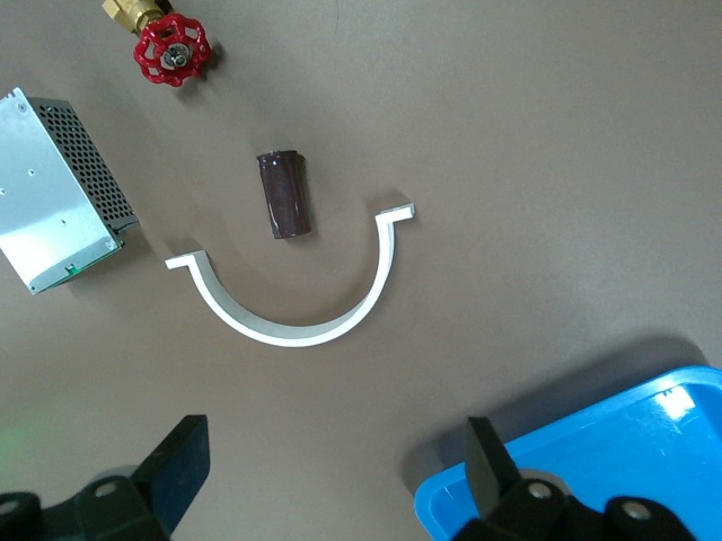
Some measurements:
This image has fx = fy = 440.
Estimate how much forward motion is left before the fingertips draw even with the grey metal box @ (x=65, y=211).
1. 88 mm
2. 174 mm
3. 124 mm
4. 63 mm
2
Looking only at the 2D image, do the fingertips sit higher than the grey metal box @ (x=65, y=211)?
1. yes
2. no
2
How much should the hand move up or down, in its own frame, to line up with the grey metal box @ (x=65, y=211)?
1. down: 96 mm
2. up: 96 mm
2
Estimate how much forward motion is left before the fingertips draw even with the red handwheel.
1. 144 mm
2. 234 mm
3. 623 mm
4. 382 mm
1
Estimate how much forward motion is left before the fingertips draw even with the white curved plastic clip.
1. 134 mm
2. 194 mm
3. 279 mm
2
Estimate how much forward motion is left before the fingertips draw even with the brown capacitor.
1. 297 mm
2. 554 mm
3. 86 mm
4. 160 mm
4
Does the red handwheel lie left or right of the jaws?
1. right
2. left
2
